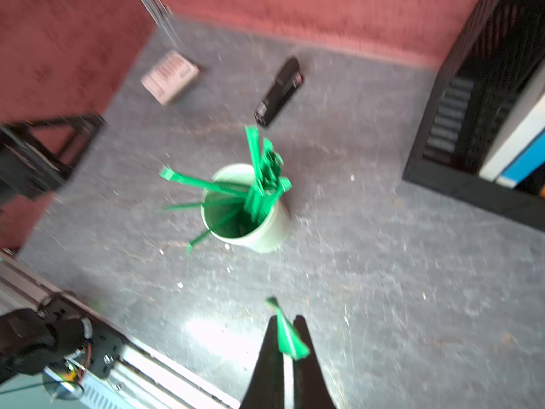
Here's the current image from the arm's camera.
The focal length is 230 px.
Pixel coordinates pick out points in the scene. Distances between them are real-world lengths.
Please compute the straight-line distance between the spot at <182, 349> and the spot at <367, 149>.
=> 20.2 inches
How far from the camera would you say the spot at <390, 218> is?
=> 16.6 inches
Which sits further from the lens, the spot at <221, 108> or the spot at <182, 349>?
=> The spot at <221, 108>
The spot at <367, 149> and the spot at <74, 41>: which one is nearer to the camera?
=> The spot at <367, 149>
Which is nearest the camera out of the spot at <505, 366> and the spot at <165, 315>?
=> The spot at <505, 366>
